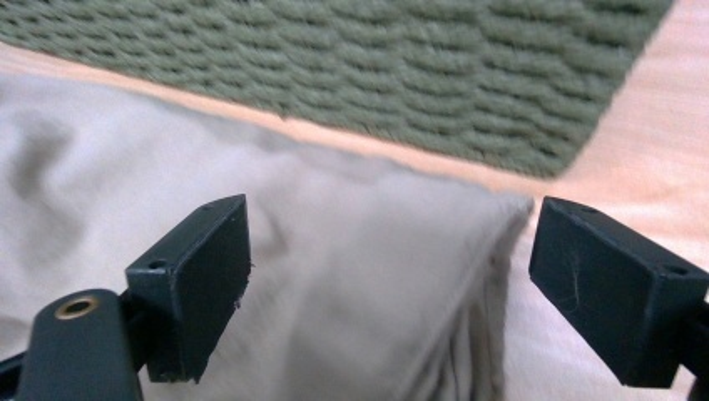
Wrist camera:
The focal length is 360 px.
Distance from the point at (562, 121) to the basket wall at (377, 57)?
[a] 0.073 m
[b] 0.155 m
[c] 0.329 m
[a]
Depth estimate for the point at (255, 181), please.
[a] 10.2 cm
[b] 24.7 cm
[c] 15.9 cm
[c]
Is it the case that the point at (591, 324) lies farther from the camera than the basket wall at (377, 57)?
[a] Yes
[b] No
[b]
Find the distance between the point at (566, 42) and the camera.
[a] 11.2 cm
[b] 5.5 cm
[a]
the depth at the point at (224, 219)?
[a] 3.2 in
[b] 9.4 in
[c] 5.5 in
[a]
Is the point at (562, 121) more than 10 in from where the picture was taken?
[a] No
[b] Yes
[a]
